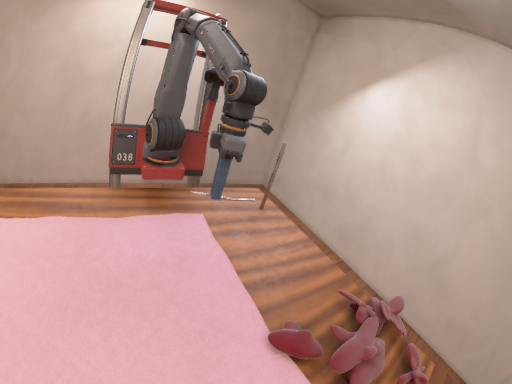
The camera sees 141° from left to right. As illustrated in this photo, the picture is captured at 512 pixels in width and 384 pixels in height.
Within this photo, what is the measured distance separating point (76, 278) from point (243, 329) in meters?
0.402

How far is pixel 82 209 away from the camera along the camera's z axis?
50.7 cm

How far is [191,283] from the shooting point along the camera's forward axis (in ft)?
1.484

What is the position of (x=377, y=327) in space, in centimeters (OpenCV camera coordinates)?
(32.8, 36.6, 40.9)

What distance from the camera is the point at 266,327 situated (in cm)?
40.1

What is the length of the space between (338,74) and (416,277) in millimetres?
2195

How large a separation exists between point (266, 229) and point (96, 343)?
25.45 inches

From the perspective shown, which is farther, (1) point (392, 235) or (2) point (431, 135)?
(1) point (392, 235)

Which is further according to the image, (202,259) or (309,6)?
(309,6)

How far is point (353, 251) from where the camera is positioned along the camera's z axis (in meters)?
1.872

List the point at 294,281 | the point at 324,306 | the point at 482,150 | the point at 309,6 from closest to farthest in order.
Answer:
1. the point at 324,306
2. the point at 294,281
3. the point at 482,150
4. the point at 309,6

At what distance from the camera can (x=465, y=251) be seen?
0.973 m

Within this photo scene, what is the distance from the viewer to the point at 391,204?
61.63 inches

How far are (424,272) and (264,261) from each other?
5.290 feet

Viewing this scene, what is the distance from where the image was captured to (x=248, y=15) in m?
1.648

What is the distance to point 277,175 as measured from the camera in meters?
2.817

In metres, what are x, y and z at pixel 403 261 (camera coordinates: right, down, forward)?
(1.297, 0.611, 1.433)

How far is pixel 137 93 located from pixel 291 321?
6.849 feet

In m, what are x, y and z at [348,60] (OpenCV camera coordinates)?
(1.016, -1.445, 1.805)

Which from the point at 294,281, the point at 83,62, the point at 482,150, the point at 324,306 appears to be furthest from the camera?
the point at 83,62

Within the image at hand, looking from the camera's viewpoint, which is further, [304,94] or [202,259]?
[304,94]

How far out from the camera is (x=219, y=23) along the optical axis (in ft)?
1.453

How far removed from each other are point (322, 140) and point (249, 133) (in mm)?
892
